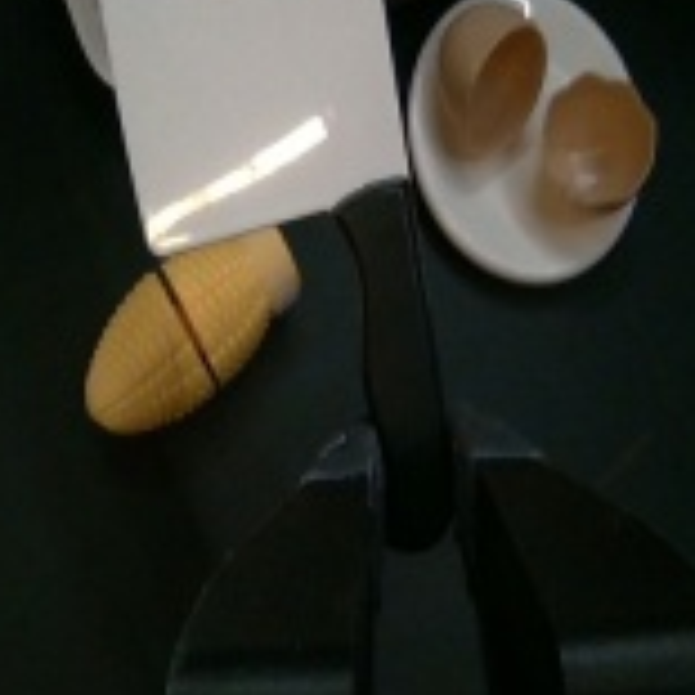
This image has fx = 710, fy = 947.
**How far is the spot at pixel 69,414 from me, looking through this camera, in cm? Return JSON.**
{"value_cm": 26.0}

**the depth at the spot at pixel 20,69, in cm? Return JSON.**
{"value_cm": 28.6}

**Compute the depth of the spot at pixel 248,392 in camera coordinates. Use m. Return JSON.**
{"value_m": 0.265}

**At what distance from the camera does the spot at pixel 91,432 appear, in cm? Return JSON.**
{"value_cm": 25.9}

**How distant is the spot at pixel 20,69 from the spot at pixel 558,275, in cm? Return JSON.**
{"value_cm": 22.3}

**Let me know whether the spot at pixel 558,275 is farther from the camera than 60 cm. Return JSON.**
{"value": false}

